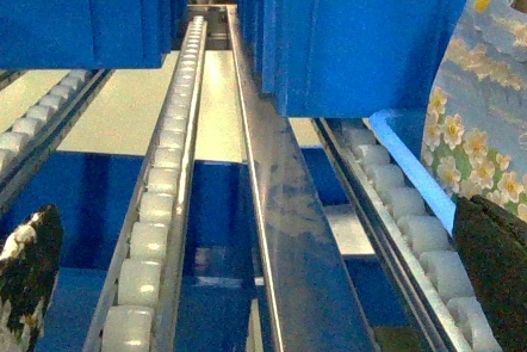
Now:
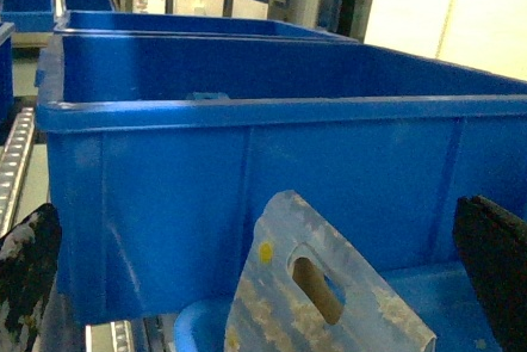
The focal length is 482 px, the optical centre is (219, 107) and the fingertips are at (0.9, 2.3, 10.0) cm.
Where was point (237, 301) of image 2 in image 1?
[445, 64]
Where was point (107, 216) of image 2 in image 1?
[319, 13]
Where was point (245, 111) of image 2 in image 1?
out of view
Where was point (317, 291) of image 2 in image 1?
out of view
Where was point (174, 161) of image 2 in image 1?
out of view
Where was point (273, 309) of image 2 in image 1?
[489, 47]
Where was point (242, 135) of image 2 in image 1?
out of view
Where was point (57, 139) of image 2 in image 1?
out of view
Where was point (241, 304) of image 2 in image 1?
[450, 64]
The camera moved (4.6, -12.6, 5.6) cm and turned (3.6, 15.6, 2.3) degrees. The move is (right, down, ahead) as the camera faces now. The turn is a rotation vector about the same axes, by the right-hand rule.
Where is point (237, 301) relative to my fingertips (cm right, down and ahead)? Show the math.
Match in image 1: (445, 64)
Lens distortion: small
Without the rotation = (445, 64) rotated by (-3.6, -15.6, -2.3) degrees = (298, 91)
Shift in y = 91 − 301 = -210 px
Pixels from centre = 91 − 107 = -16 px
Depth = (focal length × move down − pixels from centre × move ahead) / shift = (482 × (-12.6) − (-16) × 5.6) / (-210) = (-6073.2 − (-89.6)) / (-210) = -5983.6 / (-210) = 28.5 cm
Right of the camera = (x − centre x) × depth / focal length = (237 − 219) × 28.5 / 482 = 1.1 cm
Down from the camera = (y − centre y) × depth / focal length = (301 − 107) × 28.5 / 482 = 11.5 cm
From the fingertips = (right, down, depth) − fingertips = (1.1, 11.5, 28.5) − (0.9, 2.3, 10.0) = (0.2, 9.2, 18.5) cm
Between the fingers? no
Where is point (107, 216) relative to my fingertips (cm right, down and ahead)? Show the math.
Match in image 1: (319, 13)
Lens distortion: small
Without the rotation = (319, 13) rotated by (-3.6, -15.6, -2.3) degrees = (183, 44)
Shift in y = 44 − 216 = -172 px
Pixels from centre = 44 − 107 = -63 px
Depth = (focal length × move down − pixels from centre × move ahead) / shift = (482 × (-12.6) − (-63) × 5.6) / (-172) = (-6073.2 − (-352.8)) / (-172) = -5720.4 / (-172) = 33.3 cm
Right of the camera = (x − centre x) × depth / focal length = (107 − 219) × 33.3 / 482 = -7.7 cm
Down from the camera = (y − centre y) × depth / focal length = (216 − 107) × 33.3 / 482 = 7.5 cm
From the fingertips = (right, down, depth) − fingertips = (-7.7, 7.5, 33.3) − (0.9, 2.3, 10.0) = (-8.6, 5.2, 23.3) cm
Between the fingers? no
